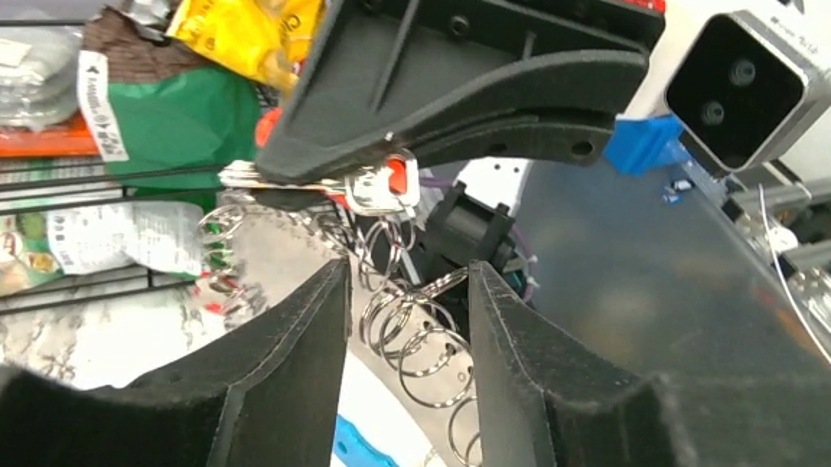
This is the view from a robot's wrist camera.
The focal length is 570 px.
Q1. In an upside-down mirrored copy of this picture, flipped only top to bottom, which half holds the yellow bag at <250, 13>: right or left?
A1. Left

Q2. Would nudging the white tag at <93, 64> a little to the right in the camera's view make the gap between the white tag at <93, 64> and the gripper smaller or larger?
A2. Smaller

